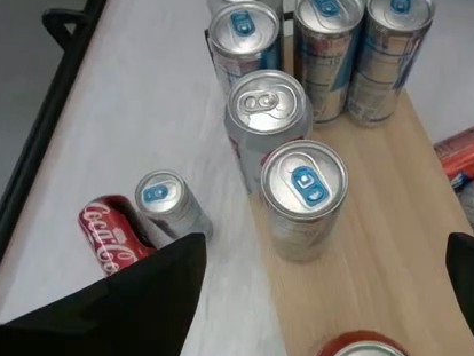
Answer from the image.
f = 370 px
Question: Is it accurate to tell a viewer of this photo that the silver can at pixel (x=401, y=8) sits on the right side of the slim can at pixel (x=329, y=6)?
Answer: Yes.

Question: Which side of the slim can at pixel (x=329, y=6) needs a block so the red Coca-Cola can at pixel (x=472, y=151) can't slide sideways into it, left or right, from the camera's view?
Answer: Right.

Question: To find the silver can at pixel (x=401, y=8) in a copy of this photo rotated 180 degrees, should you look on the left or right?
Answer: Left.

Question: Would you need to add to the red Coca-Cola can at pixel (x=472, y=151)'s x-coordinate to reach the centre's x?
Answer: No.

